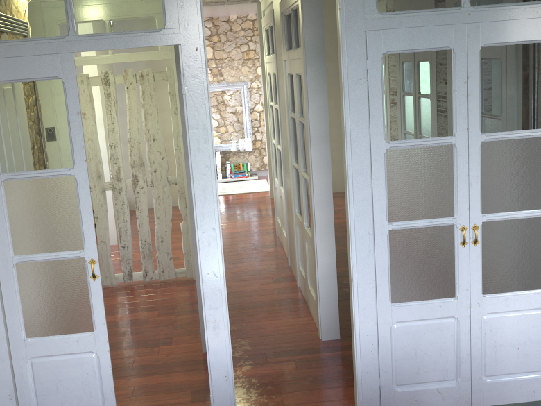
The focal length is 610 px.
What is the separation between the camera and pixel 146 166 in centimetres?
942

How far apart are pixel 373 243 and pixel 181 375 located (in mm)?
1797

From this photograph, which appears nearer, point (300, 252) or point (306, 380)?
point (306, 380)

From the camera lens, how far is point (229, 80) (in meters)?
11.3

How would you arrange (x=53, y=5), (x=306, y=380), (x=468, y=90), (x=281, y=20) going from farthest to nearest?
(x=281, y=20), (x=306, y=380), (x=468, y=90), (x=53, y=5)

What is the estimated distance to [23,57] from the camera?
290 centimetres

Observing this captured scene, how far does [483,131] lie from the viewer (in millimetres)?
3223

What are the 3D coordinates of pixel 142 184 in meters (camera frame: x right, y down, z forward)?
(-1.25, -0.18, 5.95)

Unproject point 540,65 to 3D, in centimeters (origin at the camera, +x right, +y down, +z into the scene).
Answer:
(138, -70, 318)

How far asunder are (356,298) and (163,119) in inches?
259

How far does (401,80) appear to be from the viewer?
10.2ft

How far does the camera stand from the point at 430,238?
332 centimetres

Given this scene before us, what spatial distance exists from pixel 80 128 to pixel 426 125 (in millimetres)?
1756

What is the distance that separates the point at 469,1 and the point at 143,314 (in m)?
3.69

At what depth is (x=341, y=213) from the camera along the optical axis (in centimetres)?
844

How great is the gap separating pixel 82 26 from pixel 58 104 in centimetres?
40

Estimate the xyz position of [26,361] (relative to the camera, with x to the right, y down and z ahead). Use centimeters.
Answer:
(-128, 83, 322)

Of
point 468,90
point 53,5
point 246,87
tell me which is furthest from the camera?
point 246,87

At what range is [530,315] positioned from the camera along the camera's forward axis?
3.47 metres

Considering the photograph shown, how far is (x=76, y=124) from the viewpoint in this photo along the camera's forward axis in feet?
9.82

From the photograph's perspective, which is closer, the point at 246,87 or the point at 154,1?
the point at 154,1

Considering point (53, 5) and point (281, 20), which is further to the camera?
point (281, 20)

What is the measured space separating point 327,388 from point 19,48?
2715 mm
